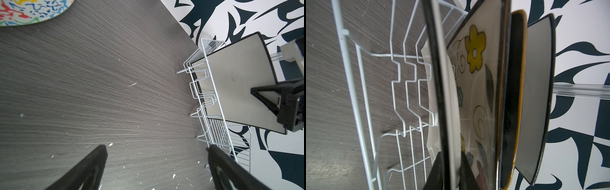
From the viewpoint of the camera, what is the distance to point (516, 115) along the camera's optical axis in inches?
4.48

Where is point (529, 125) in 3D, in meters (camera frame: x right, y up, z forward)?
(0.115, -0.040, 0.157)

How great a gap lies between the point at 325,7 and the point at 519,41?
10.40 inches

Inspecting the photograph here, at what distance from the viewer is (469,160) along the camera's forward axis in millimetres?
142

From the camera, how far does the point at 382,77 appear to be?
20.9 cm

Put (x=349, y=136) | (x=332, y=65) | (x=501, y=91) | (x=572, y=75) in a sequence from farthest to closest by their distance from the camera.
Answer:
(x=572, y=75) > (x=349, y=136) > (x=332, y=65) > (x=501, y=91)

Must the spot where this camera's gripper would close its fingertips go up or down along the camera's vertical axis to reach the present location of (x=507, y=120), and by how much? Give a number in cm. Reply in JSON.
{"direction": "up", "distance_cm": 2.4}

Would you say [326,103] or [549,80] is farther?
[326,103]

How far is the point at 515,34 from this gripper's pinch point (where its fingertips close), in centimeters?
12.8

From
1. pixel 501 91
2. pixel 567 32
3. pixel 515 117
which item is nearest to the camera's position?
pixel 501 91

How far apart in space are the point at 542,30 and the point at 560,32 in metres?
0.257

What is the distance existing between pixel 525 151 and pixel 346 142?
0.300 m

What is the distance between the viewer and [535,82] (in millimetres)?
145

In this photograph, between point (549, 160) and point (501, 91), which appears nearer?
point (501, 91)

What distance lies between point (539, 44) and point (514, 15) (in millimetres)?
58

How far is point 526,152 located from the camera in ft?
0.530

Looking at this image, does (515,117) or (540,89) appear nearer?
(515,117)

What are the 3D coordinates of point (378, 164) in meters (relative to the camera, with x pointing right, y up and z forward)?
(-0.152, -0.133, 0.223)

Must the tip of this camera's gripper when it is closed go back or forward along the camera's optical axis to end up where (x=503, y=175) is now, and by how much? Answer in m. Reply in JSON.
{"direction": "forward", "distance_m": 0.040}

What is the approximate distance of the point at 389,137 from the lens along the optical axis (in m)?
0.230

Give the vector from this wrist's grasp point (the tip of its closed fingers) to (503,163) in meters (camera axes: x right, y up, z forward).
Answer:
(0.067, -0.029, 0.040)

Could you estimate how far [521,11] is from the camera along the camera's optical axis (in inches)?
3.99

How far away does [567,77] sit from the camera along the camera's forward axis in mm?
398

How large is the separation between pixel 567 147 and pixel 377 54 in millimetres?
623

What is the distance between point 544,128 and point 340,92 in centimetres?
31.0

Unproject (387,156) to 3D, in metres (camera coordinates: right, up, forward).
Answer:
(-0.139, -0.123, 0.232)

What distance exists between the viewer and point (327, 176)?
178 millimetres
